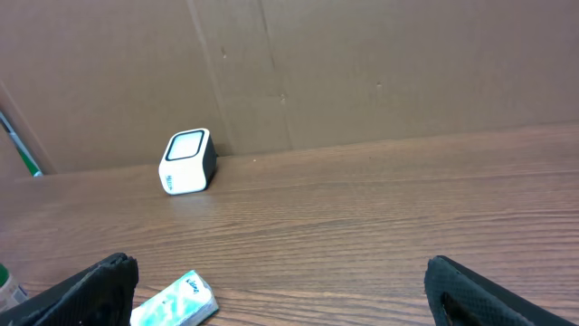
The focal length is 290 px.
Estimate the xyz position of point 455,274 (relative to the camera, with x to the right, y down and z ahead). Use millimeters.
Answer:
(46, 31, 79)

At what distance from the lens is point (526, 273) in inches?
11.01

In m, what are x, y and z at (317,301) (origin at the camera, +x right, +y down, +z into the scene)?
(0.032, 0.141, 0.297)

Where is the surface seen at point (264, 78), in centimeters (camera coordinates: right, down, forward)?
(-4.6, -17.2, 60.6)

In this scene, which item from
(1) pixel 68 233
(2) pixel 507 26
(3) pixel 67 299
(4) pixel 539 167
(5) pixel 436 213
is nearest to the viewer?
(3) pixel 67 299

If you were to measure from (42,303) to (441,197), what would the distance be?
437mm

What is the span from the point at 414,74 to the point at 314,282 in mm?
422

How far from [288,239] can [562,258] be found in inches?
11.40

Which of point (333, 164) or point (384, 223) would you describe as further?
point (333, 164)

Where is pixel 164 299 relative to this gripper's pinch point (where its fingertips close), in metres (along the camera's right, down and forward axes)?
(-0.125, 0.105, 0.203)

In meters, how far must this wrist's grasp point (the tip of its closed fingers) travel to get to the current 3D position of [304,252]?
0.283

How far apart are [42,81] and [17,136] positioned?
0.775ft

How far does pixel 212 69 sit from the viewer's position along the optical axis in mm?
620

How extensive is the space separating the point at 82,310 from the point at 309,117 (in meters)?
0.577

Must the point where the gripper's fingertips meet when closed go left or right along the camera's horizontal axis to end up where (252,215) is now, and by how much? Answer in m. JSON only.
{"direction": "left", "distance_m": 0.053}

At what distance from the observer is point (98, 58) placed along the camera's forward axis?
2.195 ft

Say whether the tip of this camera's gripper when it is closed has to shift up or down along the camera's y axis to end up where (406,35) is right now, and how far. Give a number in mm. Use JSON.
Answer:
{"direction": "up", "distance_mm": 257}

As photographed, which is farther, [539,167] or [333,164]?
[333,164]

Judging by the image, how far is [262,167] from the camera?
0.616 meters

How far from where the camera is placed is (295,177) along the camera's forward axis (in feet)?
1.779

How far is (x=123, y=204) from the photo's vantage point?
588 millimetres

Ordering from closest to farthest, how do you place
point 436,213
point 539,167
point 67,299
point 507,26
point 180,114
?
point 67,299 < point 436,213 < point 539,167 < point 507,26 < point 180,114

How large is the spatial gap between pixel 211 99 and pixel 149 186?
234 mm

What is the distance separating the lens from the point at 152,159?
77.6cm

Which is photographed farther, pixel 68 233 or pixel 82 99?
pixel 82 99

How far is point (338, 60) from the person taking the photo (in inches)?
22.01

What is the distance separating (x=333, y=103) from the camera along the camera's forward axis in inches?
23.62
